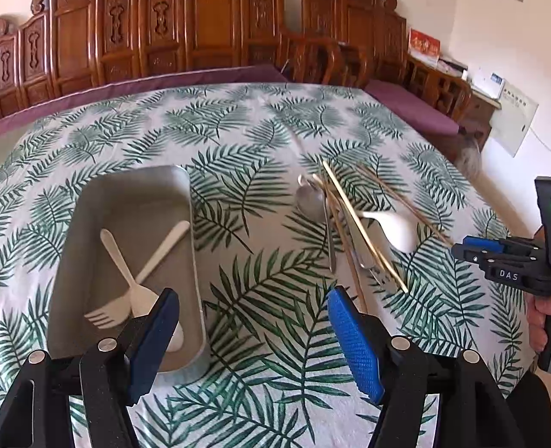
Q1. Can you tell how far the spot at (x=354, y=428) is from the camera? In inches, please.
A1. 6.2

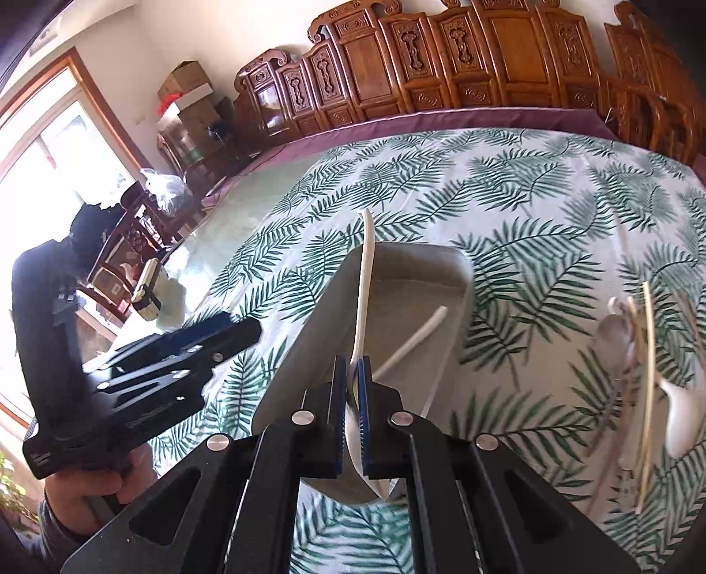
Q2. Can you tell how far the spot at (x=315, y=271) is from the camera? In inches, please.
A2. 14.0

